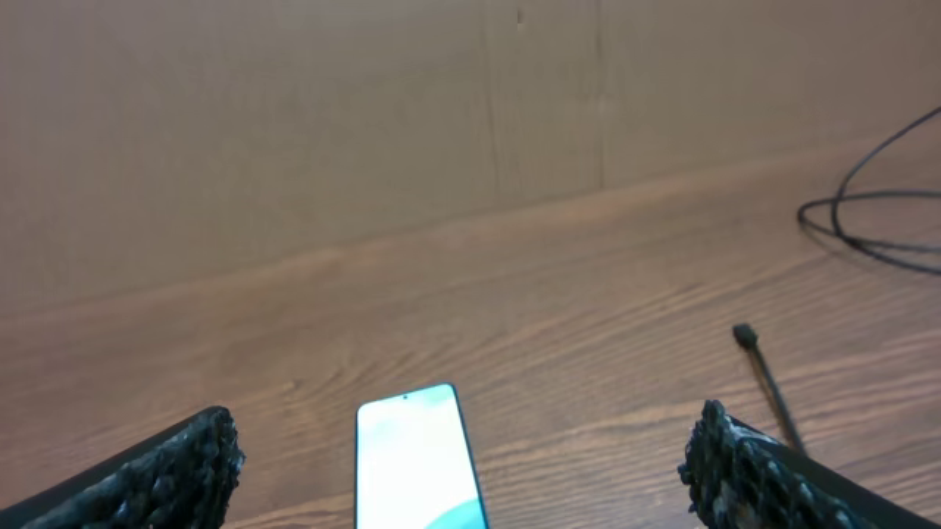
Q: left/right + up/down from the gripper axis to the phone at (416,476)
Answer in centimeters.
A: It's 3.3 centimeters left and 17.5 centimeters down in the gripper's frame.
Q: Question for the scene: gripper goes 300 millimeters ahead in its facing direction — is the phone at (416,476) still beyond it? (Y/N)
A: N
